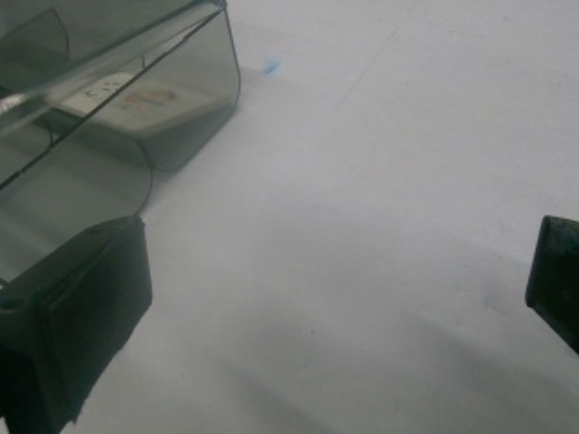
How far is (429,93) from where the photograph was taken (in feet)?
0.58

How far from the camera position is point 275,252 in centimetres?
13.6

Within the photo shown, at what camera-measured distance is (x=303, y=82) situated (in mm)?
192

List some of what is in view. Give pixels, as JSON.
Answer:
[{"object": "box", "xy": [76, 109]}]

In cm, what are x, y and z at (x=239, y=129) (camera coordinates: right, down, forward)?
(-2.2, -3.9, 17.6)

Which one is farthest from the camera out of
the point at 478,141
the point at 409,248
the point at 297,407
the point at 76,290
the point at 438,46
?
the point at 438,46

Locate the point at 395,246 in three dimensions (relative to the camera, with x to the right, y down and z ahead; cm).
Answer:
(3.6, 1.0, 13.1)

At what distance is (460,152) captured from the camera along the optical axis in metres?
0.15

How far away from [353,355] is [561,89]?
152 millimetres

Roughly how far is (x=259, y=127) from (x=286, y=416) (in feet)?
0.39

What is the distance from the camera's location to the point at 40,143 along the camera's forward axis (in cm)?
18.2

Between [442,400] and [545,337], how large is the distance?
1.39 inches

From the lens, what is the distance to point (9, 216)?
11.4cm

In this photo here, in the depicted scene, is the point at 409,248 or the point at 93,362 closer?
the point at 93,362

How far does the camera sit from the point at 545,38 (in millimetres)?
192

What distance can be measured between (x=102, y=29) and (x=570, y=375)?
0.813 ft

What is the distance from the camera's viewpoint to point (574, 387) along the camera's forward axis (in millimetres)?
97

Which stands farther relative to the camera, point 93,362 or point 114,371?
point 114,371
